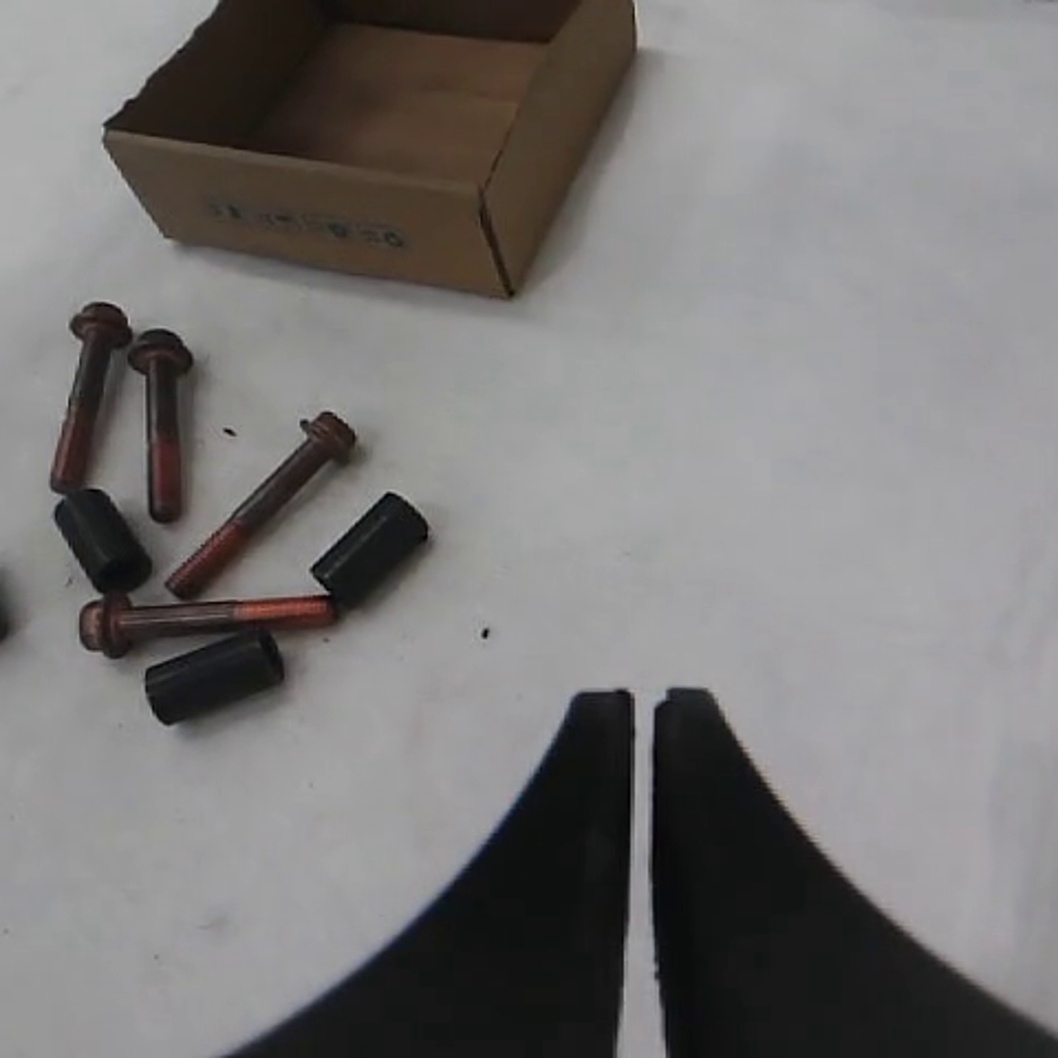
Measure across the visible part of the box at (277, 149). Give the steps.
Actual size ≈ 17.0 cm
Opposite edges: (109, 149), (587, 149)
Apparent size = 587 − 109 = 478 px
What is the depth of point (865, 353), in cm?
35.5
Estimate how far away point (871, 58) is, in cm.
43.4
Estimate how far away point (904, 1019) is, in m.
0.064
